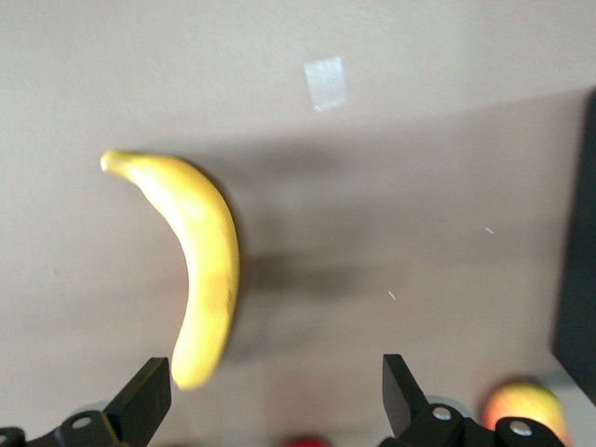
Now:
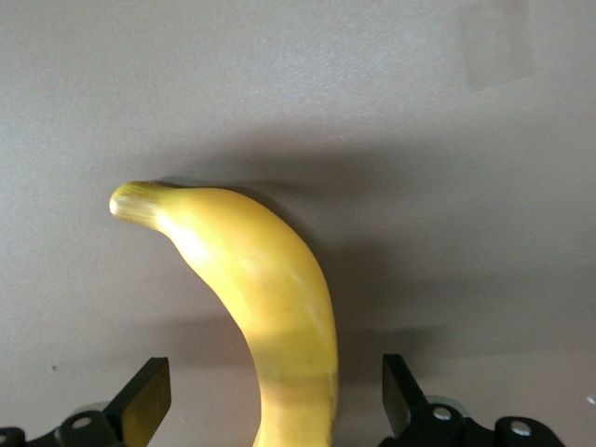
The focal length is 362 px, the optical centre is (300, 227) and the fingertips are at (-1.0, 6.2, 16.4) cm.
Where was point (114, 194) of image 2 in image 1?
[102, 156]
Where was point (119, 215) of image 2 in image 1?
[105, 170]
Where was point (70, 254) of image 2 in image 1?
[71, 195]
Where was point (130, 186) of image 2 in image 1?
[113, 152]
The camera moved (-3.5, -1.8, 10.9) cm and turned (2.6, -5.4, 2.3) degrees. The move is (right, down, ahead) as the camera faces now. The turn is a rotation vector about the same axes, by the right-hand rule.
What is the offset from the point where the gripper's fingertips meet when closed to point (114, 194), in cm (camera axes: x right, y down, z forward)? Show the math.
In image 1: (102, 156)
Lens distortion: small
With the camera's turn undone = (102, 156) rotated by (-2.6, 5.4, -2.3) degrees = (143, 183)
Parallax in x = 143 - 114 = 29 px
Pixels from centre = 143 - 300 = -157 px
Depth = (focal length × move right - pixels from centre × move ahead) / parallax = (362 × (-3.5) - (-157) × 10.9) / 29 = (-1267 - (-1711.3)) / 29 = 444.3 / 29 = 15.3 cm
Right of the camera = (x - centre x) × depth / focal length = (114 - 300) × 15.3 / 362 = -7.9 cm
Down from the camera = (y - centre y) × depth / focal length = (194 - 227) × 15.3 / 362 = -1.4 cm
From the fingertips = (right, down, depth) - fingertips = (-7.9, -1.4, 15.3) - (-1.0, 6.2, 16.4) = (-6.9, -7.6, -1.1) cm
Is that point where the fingertips would close? no
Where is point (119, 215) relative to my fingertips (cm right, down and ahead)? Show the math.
In image 1: (105, 170)
Lens distortion: small
With the camera's turn undone = (105, 170) rotated by (-2.6, 5.4, -2.3) degrees = (146, 196)
Parallax in x = 146 - 119 = 27 px
Pixels from centre = 146 - 300 = -154 px
Depth = (focal length × move right - pixels from centre × move ahead) / parallax = (362 × (-3.5) - (-154) × 10.9) / 27 = (-1267 - (-1678.6)) / 27 = 411.6 / 27 = 15.2 cm
Right of the camera = (x - centre x) × depth / focal length = (119 - 300) × 15.2 / 362 = -7.6 cm
Down from the camera = (y - centre y) × depth / focal length = (215 - 227) × 15.2 / 362 = -0.5 cm
From the fingertips = (right, down, depth) - fingertips = (-7.6, -0.5, 15.2) - (-1.0, 6.2, 16.4) = (-6.6, -6.7, -1.2) cm
Is that point where the fingertips would close? no
